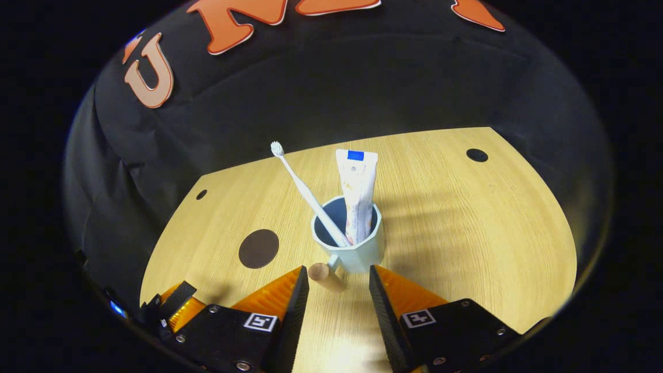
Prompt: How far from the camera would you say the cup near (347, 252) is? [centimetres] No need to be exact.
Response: approximately 17 centimetres

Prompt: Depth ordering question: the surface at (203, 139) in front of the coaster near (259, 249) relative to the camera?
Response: no

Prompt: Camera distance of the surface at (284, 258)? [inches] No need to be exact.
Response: approximately 11 inches

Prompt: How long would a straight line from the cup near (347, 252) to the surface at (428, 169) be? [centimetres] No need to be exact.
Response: approximately 26 centimetres

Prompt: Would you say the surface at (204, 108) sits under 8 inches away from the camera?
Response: no

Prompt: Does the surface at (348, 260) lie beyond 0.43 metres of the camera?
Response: no

